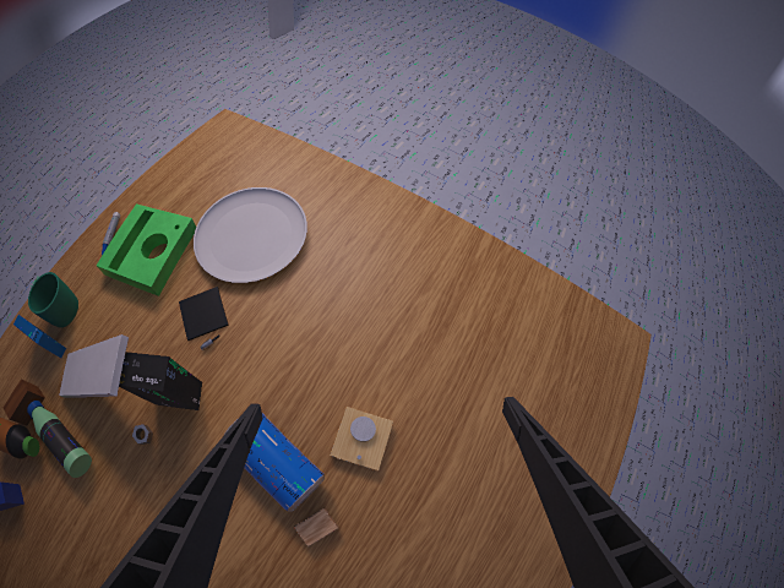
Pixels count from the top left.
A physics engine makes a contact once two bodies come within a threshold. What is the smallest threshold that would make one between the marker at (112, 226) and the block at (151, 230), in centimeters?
2.1

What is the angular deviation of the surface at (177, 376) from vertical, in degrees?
0

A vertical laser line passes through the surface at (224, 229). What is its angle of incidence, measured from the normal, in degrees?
0

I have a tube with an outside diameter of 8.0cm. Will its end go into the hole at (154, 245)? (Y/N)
N

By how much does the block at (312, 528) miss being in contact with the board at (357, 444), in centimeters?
6.8

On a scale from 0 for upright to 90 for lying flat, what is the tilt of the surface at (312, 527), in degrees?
90

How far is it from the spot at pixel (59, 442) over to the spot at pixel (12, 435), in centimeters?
10.7

